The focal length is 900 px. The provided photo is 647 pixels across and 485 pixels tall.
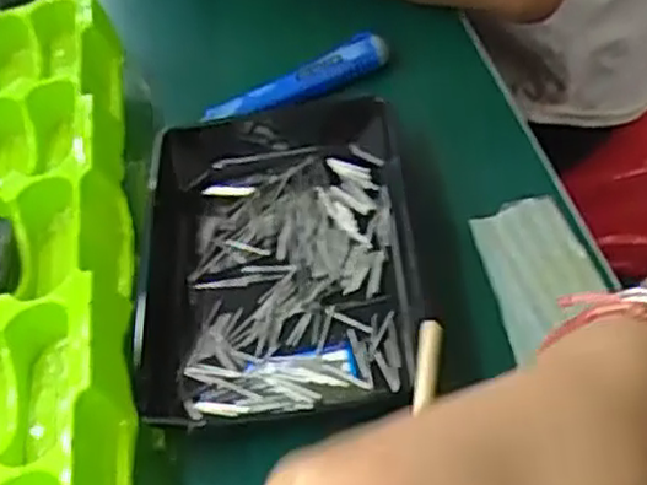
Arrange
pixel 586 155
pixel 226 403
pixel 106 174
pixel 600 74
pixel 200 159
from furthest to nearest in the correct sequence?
pixel 586 155 > pixel 600 74 > pixel 200 159 > pixel 106 174 > pixel 226 403

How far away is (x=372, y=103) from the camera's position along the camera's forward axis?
1.473 ft

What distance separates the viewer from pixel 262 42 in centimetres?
72.5

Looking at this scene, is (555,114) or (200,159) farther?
(555,114)

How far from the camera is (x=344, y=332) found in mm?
387

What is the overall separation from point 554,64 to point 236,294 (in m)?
0.340

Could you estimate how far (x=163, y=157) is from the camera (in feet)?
1.494

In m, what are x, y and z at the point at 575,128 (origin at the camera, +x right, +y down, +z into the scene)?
(0.202, -0.092, 0.724)

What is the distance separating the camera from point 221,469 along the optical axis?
13.76 inches

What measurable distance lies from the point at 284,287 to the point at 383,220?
58 mm

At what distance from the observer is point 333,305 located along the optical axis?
0.398 metres

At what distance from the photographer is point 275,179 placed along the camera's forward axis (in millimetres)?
460

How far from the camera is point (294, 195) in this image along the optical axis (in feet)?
1.462

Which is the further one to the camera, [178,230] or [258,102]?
[258,102]

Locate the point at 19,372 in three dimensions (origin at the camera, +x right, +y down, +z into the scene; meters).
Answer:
(-0.121, 0.052, 0.357)

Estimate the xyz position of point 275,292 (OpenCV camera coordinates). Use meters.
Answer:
(-0.022, 0.023, 0.410)

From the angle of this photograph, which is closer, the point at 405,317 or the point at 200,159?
the point at 405,317

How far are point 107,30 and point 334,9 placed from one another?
17.4 cm

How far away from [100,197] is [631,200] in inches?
22.08

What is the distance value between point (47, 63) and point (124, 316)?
21.5cm

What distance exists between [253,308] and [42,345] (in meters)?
0.095

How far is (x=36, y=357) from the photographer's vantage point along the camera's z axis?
0.359 meters

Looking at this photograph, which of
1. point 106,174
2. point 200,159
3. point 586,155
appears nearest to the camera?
point 106,174
